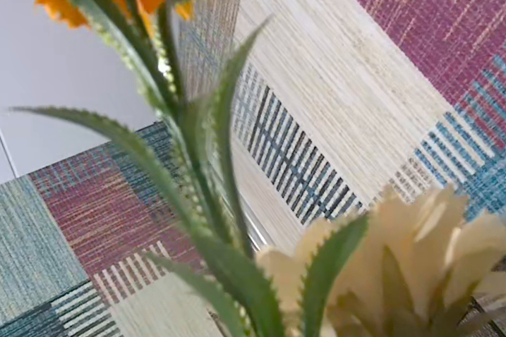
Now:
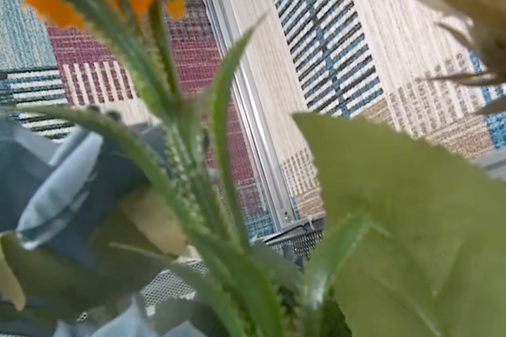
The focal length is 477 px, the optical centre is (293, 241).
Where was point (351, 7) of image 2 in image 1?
[310, 144]
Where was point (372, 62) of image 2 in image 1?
[344, 182]
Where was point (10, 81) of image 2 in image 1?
[54, 307]
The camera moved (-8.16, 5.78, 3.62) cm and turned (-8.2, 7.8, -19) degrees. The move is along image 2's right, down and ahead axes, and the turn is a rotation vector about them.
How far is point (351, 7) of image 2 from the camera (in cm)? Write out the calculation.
In image 1: (310, 144)
Lens distortion: small, but non-square pixels can throw off triangulation
Estimated depth: about 60.6 cm
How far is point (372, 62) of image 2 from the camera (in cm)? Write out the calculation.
In image 1: (344, 182)
Lens distortion: small, but non-square pixels can throw off triangulation
Estimated depth: about 60.6 cm
